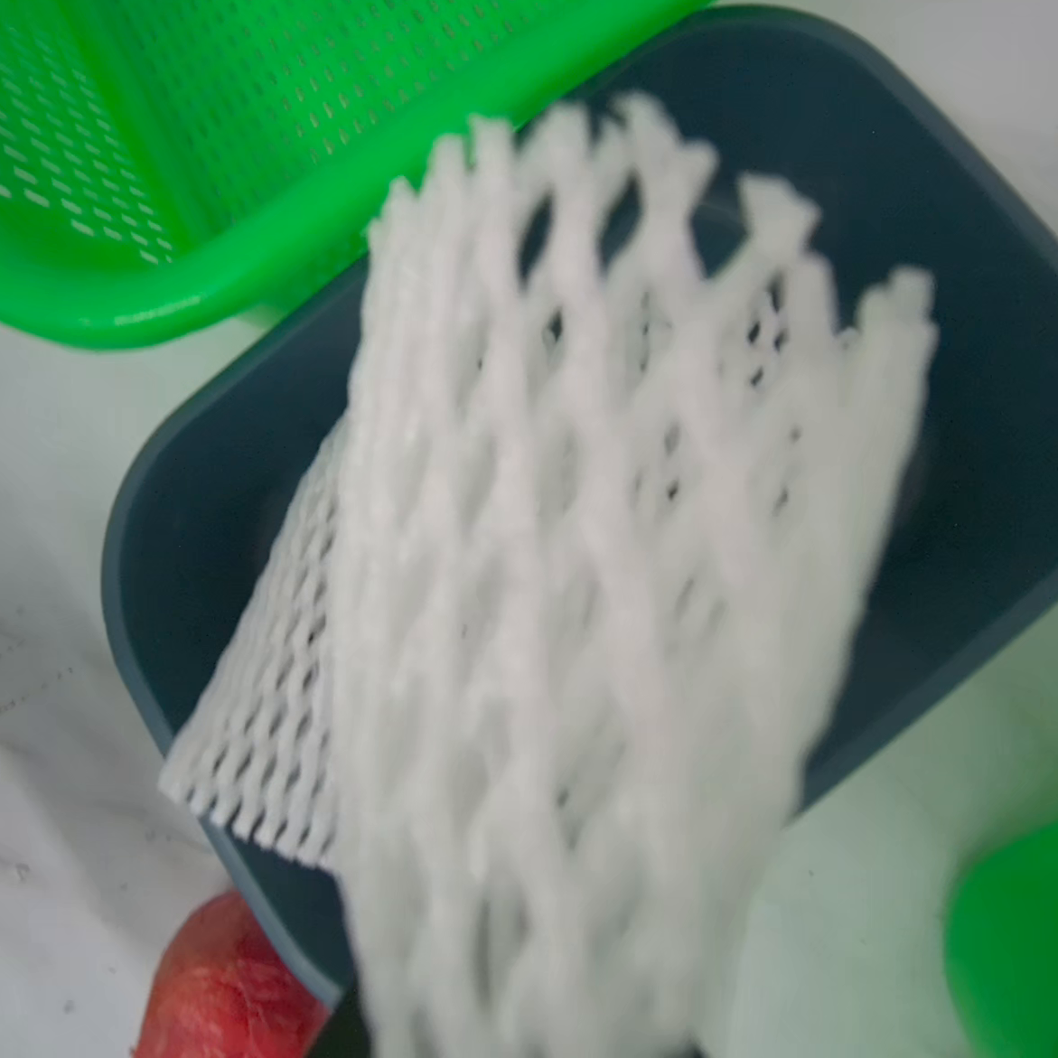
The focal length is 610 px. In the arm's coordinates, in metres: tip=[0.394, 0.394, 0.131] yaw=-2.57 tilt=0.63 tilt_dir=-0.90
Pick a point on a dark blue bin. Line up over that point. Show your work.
Dark blue bin: pixel (1022, 483)
Going straight down, the gripper lands at: (528, 714)
Gap right in the image ~ 0.137 m
Gap up in the image ~ 0.064 m
Image right, in the arm's axes = (cos(yaw), sin(yaw)) = (cos(-2.57), sin(-2.57)) = (-0.841, -0.541)
Image up, in the arm's axes = (-sin(yaw), cos(yaw)) = (0.541, -0.841)
Move = gap right * image right + gap up * image up = 0.137 * (-0.841, -0.541) + 0.064 * (0.541, -0.841) = (-0.081, -0.128) m
New position = tip + move = (0.394, 0.394) + (-0.081, -0.128) = (0.313, 0.266) m
Length of the move = sqrt((-0.081)**2 + (-0.128)**2) = 0.151 m
Lined up already (within 0.02 m)? 0.151 >= 0.02, so no
